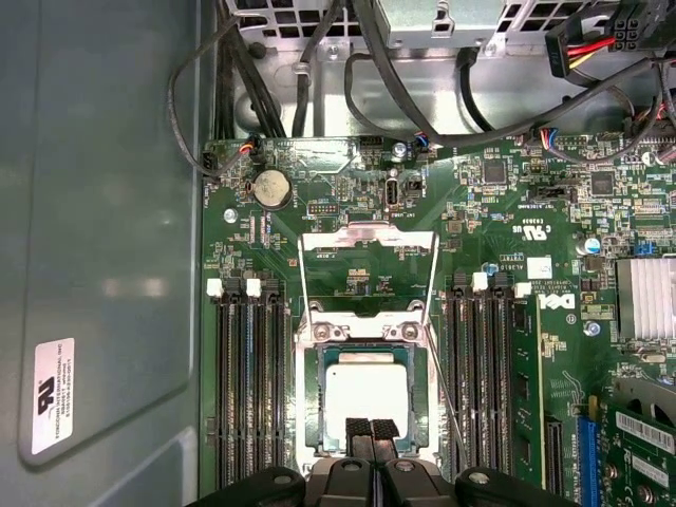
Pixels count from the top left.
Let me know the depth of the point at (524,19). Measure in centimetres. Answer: I'd estimate 22.9 centimetres.
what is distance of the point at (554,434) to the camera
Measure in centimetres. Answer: Depth: 20.9 centimetres.
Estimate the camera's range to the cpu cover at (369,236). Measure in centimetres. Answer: It's roughly 22.8 centimetres from the lens.
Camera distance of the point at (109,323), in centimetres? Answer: I'd say 14.9 centimetres.
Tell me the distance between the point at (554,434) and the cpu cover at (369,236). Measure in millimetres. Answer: My estimate is 139 millimetres.
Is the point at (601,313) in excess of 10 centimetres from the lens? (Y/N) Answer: Y
